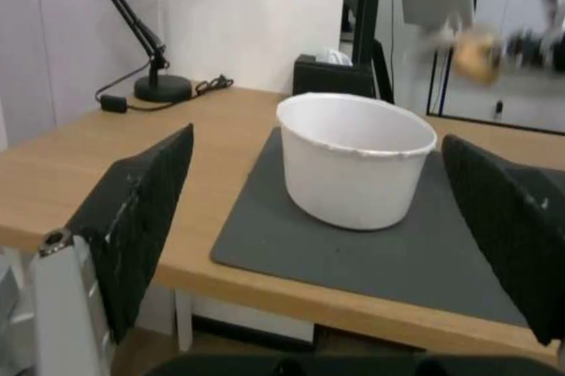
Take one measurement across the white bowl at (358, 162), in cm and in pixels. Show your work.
True size ≈ 17.9 cm
Opposite edges: (283, 149), (420, 174)
Size in pixels = √((420 − 283)² + (174 − 149)²) = 139 px
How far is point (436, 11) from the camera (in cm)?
188.7
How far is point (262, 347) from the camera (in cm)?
122.0
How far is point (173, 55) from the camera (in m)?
0.991
